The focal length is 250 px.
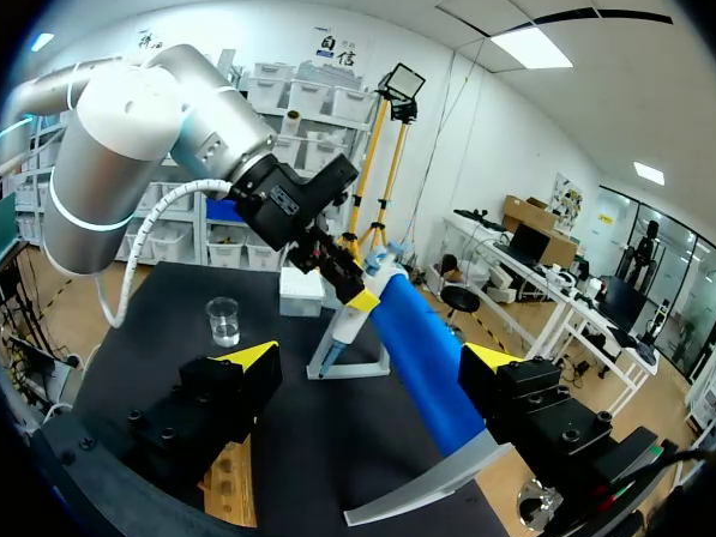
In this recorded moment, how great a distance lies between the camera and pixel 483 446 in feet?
0.407

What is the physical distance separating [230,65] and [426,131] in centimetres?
191.4

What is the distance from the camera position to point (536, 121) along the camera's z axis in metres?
2.406

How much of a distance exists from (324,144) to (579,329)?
2.057 metres

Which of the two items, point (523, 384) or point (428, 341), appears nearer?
point (523, 384)

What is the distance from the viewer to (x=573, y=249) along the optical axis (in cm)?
250.3

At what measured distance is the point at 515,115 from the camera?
7.614 ft

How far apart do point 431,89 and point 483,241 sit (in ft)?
5.334

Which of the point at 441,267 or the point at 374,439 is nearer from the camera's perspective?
the point at 374,439

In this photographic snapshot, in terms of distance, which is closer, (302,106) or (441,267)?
(302,106)

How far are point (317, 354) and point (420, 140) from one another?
242.6 centimetres

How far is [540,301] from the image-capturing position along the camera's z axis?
2.881m

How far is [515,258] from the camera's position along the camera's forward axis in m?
1.621

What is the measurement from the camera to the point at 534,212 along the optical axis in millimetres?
2674

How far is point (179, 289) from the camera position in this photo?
0.561 metres

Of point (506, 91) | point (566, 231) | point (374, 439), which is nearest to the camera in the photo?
point (374, 439)

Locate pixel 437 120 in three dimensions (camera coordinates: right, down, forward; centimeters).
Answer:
(79.6, -151.6, 218.6)

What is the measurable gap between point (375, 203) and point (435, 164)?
793mm

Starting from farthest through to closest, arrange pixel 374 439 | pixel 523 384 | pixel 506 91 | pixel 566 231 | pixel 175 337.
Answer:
pixel 566 231 > pixel 506 91 > pixel 175 337 > pixel 374 439 > pixel 523 384

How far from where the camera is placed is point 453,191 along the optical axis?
8.649ft

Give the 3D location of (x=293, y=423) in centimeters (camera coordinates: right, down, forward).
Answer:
(-10.8, 25.2, 34.6)

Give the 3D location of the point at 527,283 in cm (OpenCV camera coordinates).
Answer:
(212.5, 21.1, 268.3)

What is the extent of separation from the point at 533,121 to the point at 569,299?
2.756 metres
